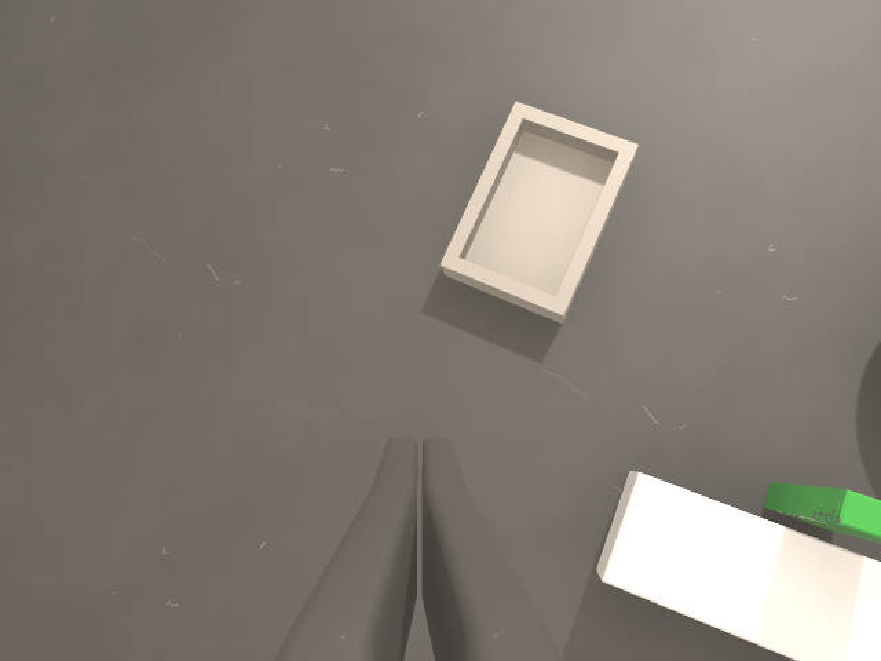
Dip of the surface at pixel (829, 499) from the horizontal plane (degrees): 90°
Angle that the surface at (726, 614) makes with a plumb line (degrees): 90°
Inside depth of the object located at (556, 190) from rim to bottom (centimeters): 1.3 cm
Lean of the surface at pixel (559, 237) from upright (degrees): 90°
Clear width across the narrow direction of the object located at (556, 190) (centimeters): 4.9 cm
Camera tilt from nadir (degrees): 13°
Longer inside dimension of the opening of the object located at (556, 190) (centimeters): 7.5 cm
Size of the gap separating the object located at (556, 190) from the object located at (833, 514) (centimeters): 11.6 cm
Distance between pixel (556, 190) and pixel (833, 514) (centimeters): 18.5 cm
